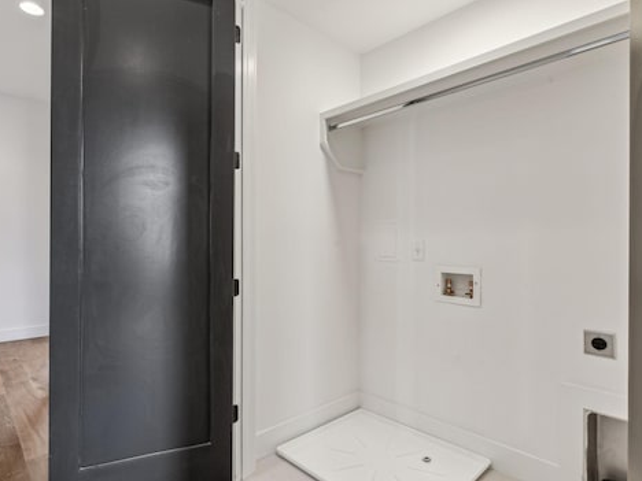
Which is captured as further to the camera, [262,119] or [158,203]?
[262,119]

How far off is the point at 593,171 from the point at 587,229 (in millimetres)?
253

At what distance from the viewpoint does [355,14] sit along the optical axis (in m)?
2.42

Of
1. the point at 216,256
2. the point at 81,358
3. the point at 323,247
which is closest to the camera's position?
the point at 81,358

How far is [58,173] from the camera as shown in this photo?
1.51 m

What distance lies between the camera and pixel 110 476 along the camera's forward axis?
1585mm

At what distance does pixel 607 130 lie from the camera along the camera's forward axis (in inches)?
72.3

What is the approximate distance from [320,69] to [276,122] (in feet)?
1.82

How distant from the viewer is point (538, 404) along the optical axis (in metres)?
2.02

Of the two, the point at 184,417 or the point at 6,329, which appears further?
the point at 6,329

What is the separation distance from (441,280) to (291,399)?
1.12 metres

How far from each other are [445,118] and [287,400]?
6.16 feet

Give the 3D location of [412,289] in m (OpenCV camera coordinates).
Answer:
(0.56, 0.31, 2.55)

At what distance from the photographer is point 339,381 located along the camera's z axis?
8.89 feet

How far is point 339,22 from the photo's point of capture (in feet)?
8.23

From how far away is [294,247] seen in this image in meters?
2.42

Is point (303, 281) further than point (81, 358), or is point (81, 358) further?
point (303, 281)

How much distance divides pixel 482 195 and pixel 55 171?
2016 millimetres

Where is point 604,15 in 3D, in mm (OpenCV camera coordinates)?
(1001, -798, 1531)

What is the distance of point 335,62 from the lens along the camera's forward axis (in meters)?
2.72

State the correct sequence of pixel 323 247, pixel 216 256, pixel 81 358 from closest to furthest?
pixel 81 358 < pixel 216 256 < pixel 323 247

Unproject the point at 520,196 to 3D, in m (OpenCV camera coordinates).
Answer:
(0.99, -0.22, 2.11)

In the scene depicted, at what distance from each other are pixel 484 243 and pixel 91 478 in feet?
6.95
